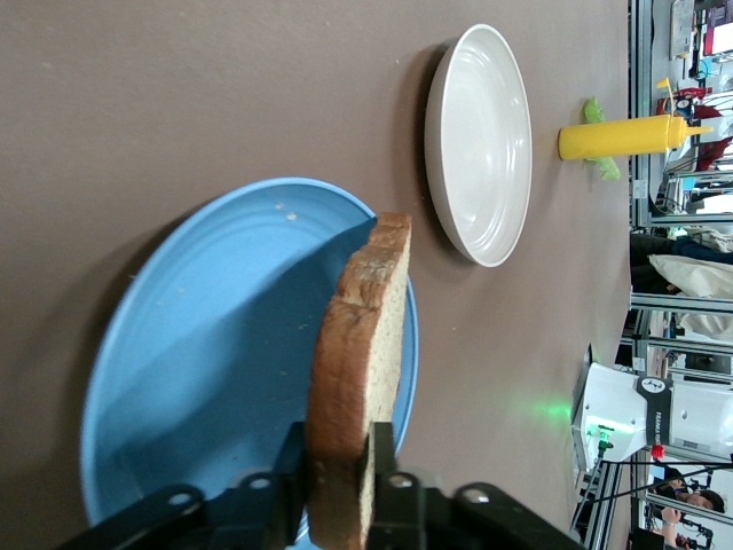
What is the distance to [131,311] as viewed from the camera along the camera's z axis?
0.512 ft

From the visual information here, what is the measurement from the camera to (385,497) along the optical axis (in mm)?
110

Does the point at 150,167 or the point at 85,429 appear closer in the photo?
the point at 85,429

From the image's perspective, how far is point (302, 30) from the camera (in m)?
0.23

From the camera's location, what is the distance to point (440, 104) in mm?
305

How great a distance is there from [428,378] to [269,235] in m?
0.21

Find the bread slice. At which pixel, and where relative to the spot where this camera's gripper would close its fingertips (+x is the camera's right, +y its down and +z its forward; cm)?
(357,378), offset (0.7, -3.3, -3.5)

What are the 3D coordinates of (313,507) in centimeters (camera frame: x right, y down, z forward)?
(-1.7, 7.0, 13.6)

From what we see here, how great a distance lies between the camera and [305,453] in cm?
13.9

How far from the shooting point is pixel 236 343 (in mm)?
200

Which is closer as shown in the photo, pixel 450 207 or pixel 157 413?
pixel 157 413

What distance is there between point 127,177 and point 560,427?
779 millimetres

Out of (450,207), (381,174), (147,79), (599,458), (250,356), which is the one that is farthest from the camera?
(599,458)

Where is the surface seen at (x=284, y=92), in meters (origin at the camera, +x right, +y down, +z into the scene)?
(-0.043, -0.095, 0.224)

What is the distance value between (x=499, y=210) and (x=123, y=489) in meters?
0.38

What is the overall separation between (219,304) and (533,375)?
509 mm

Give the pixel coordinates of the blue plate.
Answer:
[195,390]

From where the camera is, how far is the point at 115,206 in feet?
0.54

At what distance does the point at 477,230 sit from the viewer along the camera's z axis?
40.1cm
